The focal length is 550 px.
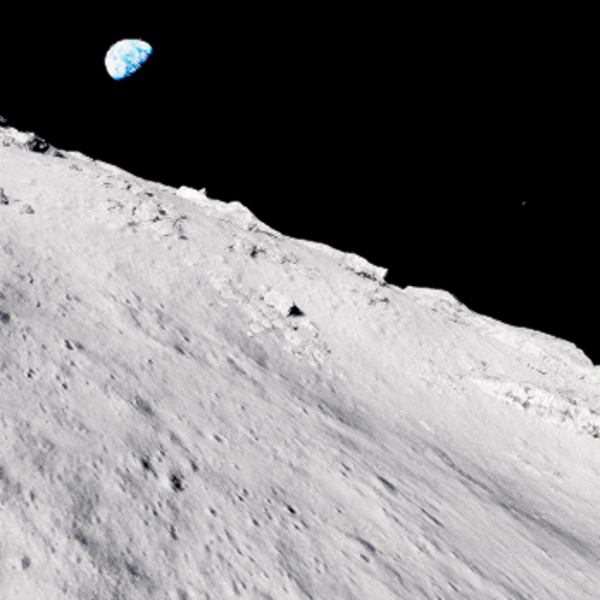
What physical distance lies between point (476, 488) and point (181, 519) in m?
19.1

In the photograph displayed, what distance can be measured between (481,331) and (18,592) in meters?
57.0

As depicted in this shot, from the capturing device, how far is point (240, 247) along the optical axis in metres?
48.7

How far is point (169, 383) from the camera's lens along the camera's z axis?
2275cm

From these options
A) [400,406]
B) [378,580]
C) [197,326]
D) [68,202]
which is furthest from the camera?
[68,202]

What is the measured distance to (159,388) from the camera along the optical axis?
2181 cm

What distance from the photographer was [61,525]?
12964 millimetres

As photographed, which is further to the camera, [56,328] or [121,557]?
[56,328]

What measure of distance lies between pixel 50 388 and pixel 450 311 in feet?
172

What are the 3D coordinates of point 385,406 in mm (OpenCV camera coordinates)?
(5471, 6422, 36523)

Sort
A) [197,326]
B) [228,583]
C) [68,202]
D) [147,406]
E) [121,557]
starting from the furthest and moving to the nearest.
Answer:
[68,202] > [197,326] > [147,406] > [228,583] > [121,557]

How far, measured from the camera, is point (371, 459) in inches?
1010

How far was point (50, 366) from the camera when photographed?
757 inches

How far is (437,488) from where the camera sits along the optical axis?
2612 centimetres

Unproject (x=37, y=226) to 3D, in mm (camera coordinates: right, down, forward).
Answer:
(-17478, -5083, 36707)

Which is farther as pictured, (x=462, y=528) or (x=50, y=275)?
(x=50, y=275)

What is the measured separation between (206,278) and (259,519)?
26.0 m

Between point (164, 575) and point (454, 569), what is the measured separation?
395 inches

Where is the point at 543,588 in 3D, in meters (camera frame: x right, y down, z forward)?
(8.39, 9.65, 20.63)

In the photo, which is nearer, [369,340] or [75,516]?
[75,516]

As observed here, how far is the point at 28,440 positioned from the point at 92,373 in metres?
5.41

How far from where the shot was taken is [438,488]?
26250mm

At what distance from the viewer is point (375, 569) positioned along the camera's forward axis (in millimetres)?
16930
